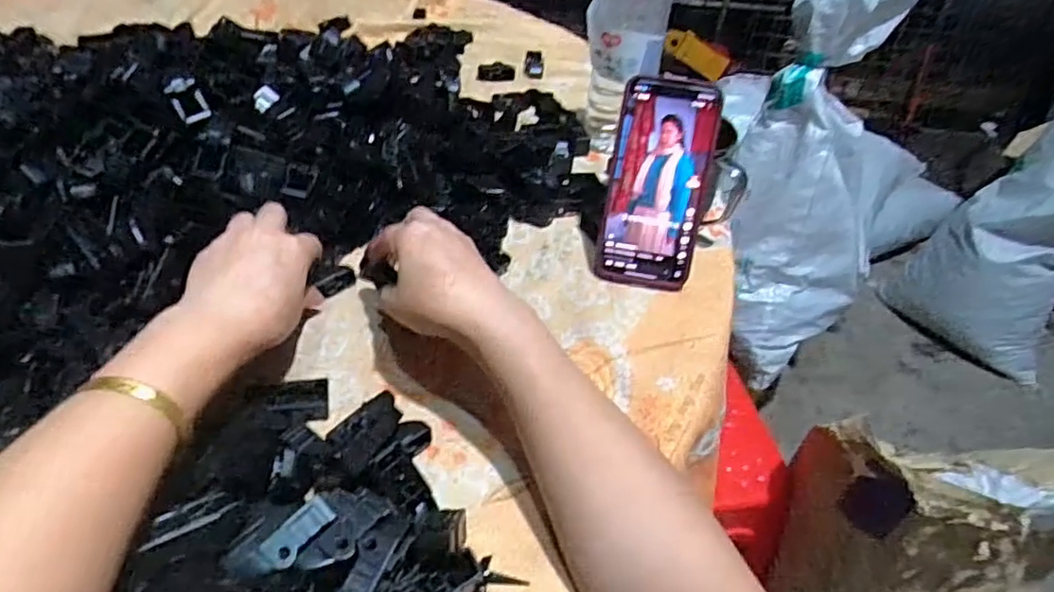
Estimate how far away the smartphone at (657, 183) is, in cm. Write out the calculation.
Edges: (674, 79), (641, 286)
True size parallel to the image plane ≈ 16.7 cm
Size in pixels = sqrt((674 - 641)^2 + (286 - 79)^2) = 210 px
Focal length ≈ 620 px
Depth = focal length * true size / size in pixels = 620 * 16.7 / 210 = 49.3 cm
